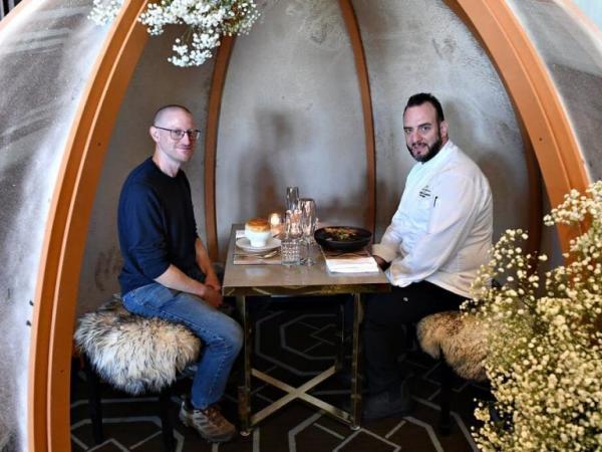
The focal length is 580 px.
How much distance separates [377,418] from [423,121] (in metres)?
1.53

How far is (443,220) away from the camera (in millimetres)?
2750

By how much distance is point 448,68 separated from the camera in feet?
11.9

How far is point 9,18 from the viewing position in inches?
91.1

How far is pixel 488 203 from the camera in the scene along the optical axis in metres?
2.87

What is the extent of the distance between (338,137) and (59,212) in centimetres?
242

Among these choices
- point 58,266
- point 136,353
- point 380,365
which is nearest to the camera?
point 58,266

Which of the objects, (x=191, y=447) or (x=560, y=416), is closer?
(x=560, y=416)

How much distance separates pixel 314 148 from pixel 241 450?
2148 mm

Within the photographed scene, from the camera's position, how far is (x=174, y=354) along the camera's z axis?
2.46 meters

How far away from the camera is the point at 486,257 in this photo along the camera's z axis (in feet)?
9.50

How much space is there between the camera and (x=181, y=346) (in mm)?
2492

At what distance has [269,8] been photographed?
3714 millimetres

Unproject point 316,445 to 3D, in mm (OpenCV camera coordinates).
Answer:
(73, 1022, 2705)

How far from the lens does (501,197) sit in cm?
374

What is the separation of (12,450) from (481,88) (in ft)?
10.1

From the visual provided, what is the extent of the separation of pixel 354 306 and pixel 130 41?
1467mm

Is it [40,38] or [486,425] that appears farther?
[40,38]

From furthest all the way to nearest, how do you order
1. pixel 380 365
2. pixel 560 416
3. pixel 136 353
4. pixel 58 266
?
pixel 380 365 > pixel 136 353 > pixel 58 266 > pixel 560 416

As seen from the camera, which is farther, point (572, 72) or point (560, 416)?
point (572, 72)

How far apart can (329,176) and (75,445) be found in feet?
7.72

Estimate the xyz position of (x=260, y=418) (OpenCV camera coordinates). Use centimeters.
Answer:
(-20, 94, 285)

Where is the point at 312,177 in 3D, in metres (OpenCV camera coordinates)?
(0.08, -0.35, 4.13)
